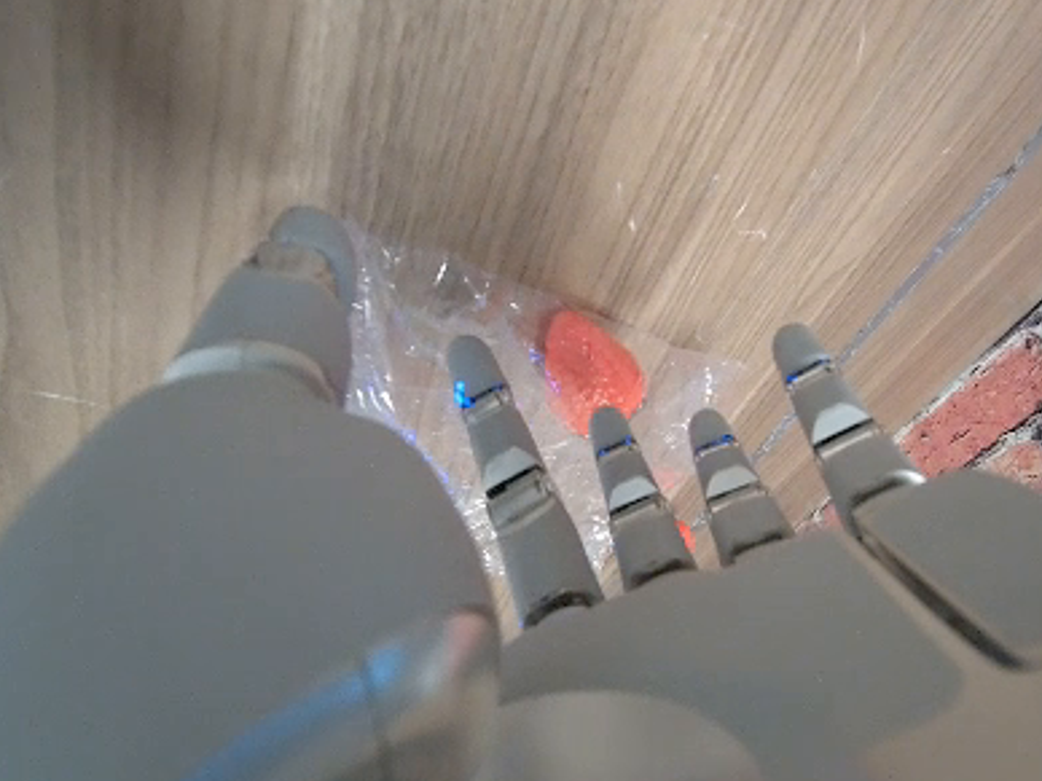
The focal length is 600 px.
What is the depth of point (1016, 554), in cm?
6.6
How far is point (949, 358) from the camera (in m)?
0.536
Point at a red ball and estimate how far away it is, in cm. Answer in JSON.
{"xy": [589, 358], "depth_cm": 22.7}
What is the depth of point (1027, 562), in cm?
6.4
